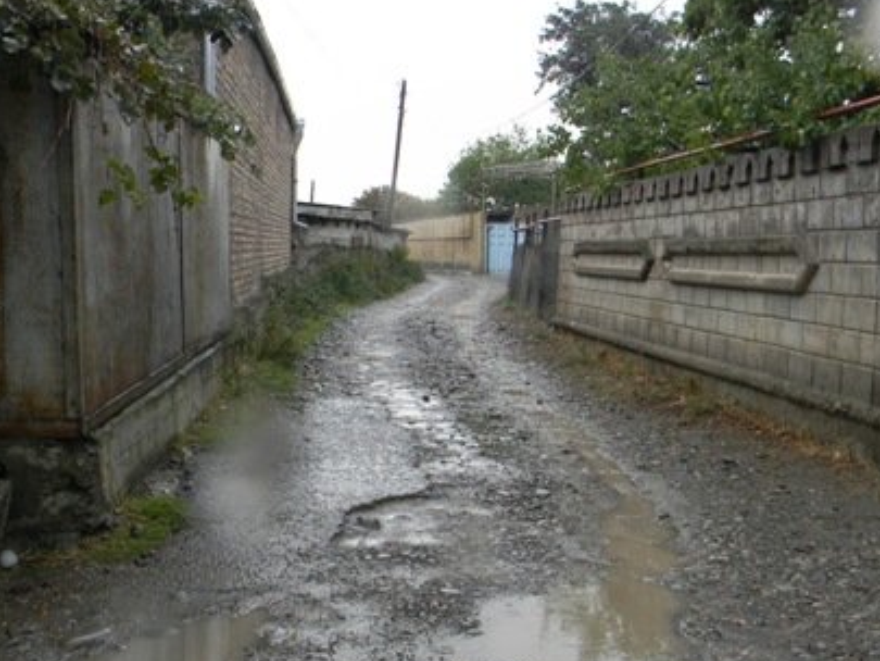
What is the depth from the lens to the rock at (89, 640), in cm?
373.5
